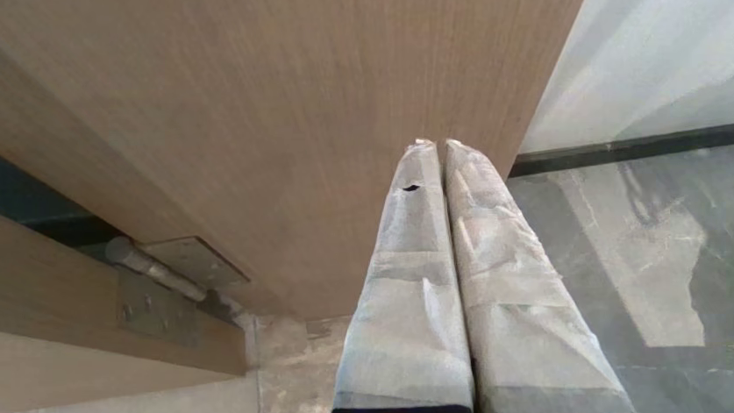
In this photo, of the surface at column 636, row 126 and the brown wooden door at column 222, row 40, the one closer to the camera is the brown wooden door at column 222, row 40.
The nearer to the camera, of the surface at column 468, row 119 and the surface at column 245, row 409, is the surface at column 468, row 119.
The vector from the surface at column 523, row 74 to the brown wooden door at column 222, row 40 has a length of 115 mm.
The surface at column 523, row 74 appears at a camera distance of 221 mm.
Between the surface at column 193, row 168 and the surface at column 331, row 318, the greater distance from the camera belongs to the surface at column 331, row 318.
